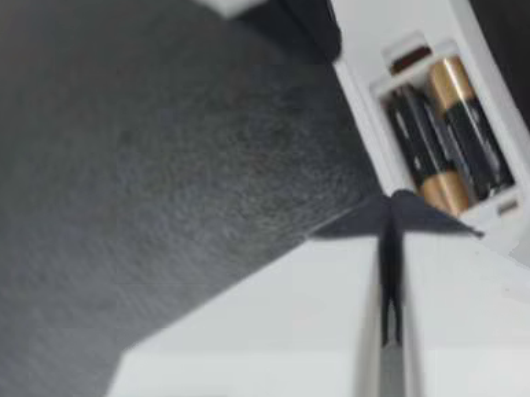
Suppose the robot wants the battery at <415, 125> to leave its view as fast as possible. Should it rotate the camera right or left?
left
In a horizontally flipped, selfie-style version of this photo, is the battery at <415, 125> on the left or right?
left
